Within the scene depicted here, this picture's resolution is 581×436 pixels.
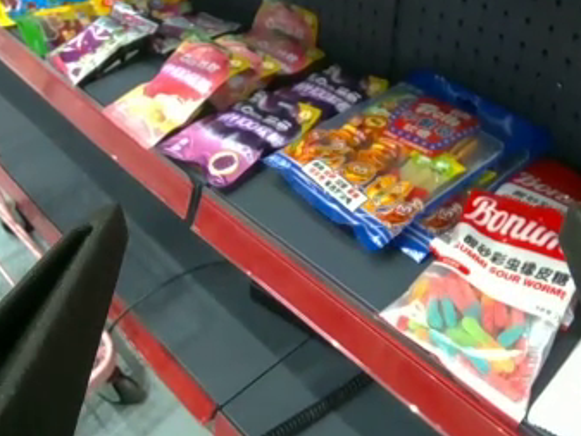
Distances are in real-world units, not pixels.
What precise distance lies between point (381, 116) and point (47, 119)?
1.108 metres

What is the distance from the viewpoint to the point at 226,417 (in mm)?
841

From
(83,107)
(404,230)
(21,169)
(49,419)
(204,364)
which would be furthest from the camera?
(21,169)

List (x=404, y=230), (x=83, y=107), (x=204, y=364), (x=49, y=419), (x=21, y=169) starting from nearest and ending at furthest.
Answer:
(x=49, y=419) < (x=404, y=230) < (x=83, y=107) < (x=204, y=364) < (x=21, y=169)

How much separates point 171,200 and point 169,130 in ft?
0.283

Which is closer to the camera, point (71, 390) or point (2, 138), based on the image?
point (71, 390)

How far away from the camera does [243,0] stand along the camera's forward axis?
87.7 centimetres

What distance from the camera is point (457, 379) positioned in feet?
1.328

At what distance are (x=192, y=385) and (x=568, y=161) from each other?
0.621 meters

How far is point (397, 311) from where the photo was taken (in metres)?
0.445

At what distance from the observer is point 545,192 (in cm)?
53.7

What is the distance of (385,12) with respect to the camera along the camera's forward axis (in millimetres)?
681

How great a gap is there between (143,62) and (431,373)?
1.908 ft

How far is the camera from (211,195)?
572 mm

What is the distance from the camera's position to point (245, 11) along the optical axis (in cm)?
88.5

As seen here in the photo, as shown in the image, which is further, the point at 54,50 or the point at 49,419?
the point at 54,50

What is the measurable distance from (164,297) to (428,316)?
662 millimetres

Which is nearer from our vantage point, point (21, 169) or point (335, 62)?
point (335, 62)

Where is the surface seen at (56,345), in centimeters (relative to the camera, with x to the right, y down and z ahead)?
(-3.8, 2.1, 9.2)

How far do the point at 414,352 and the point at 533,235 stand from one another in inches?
5.24

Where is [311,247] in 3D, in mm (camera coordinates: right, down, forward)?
(20, 27, 512)

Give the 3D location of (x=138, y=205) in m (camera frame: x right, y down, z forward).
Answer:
(-0.311, -0.023, 1.187)

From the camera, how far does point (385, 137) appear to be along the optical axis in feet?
1.872
